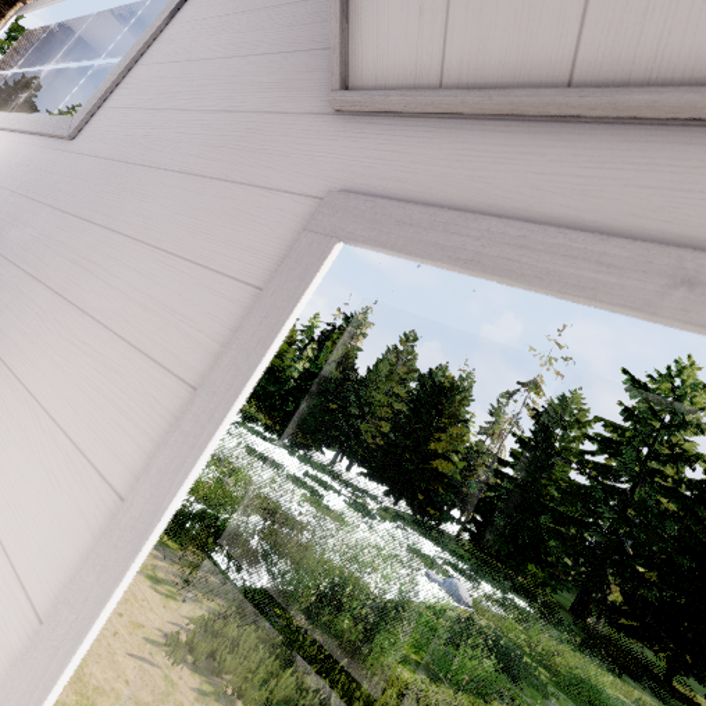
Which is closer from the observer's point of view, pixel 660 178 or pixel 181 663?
pixel 660 178

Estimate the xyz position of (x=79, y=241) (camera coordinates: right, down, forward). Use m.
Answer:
(-0.78, -0.32, 1.29)

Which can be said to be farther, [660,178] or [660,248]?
[660,178]

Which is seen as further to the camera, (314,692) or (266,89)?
(314,692)

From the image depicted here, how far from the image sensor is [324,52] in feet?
3.71

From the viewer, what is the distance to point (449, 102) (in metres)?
0.79

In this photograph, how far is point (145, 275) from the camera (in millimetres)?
1051

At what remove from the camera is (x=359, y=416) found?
56.6 metres

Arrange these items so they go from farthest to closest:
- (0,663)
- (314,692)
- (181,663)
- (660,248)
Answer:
(314,692) → (181,663) → (0,663) → (660,248)

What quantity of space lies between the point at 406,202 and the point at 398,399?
66898mm

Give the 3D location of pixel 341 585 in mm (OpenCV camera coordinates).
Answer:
(-217, 4362, 8405)

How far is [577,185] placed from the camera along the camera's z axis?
0.63 meters

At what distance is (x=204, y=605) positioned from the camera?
22.1ft

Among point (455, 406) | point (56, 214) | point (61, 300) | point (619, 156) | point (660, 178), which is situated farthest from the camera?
point (455, 406)

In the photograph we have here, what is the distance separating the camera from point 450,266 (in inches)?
25.6

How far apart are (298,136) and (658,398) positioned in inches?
1822

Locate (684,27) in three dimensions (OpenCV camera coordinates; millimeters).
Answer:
(440, -434, 577)

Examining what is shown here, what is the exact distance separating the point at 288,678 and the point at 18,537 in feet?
20.7

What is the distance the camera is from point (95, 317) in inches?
42.2

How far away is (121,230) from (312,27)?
30.0 inches

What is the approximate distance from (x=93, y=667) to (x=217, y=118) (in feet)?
18.0

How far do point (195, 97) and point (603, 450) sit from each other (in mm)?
45698

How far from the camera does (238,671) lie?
540 cm
